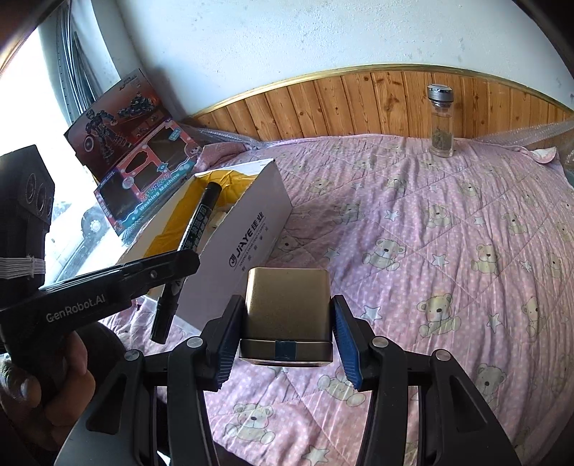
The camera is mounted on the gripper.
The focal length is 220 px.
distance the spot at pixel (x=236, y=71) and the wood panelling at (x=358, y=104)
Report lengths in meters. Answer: Looks like 0.44 m.
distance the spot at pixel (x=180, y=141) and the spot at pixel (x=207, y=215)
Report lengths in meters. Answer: Looks like 0.80 m.
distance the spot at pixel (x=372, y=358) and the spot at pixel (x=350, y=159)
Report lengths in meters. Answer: Looks like 0.55 m.
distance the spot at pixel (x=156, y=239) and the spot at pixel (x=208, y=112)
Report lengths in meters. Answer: Looks like 0.66 m.
